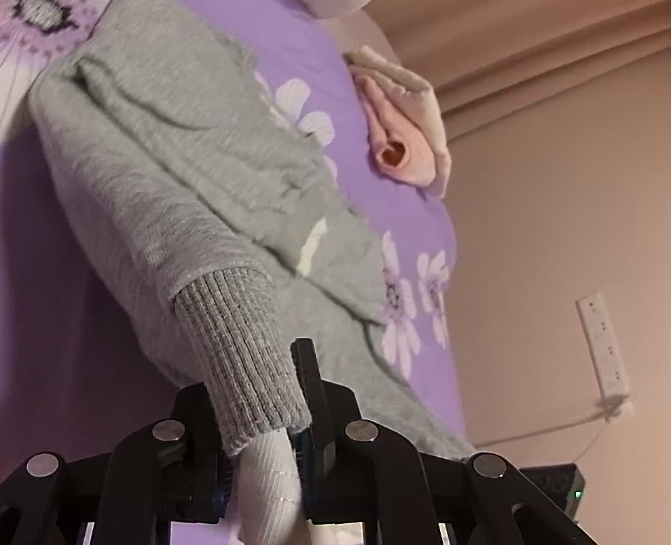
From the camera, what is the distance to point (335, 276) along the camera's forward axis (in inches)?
17.71

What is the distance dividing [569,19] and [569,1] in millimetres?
85

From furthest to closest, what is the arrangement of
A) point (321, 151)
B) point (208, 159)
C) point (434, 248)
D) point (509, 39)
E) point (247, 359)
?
point (509, 39), point (434, 248), point (321, 151), point (208, 159), point (247, 359)

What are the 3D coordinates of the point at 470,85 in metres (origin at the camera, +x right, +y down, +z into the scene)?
(0.578, -0.744, 1.535)

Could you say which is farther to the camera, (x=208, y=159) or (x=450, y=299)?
(x=450, y=299)

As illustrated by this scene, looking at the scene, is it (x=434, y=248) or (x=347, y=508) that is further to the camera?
(x=434, y=248)

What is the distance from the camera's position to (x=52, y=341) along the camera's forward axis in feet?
0.51

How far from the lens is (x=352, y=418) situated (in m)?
0.09

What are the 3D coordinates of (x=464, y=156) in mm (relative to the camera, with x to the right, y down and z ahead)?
(565, -483, 1691)

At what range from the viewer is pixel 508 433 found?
3.746 feet

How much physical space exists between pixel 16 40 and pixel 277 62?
0.38 m

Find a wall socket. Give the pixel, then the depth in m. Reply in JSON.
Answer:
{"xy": [603, 343], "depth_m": 1.110}

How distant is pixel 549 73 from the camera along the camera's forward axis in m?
1.46

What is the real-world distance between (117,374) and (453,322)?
4.346ft

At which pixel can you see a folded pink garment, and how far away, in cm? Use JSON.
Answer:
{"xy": [403, 126], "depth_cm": 69.2}

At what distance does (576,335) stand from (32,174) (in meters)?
1.39

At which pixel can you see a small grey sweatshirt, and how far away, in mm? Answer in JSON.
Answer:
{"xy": [165, 146], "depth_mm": 252}

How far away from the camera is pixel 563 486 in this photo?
330mm

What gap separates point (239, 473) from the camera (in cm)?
7.9

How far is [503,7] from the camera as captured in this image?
4.012ft
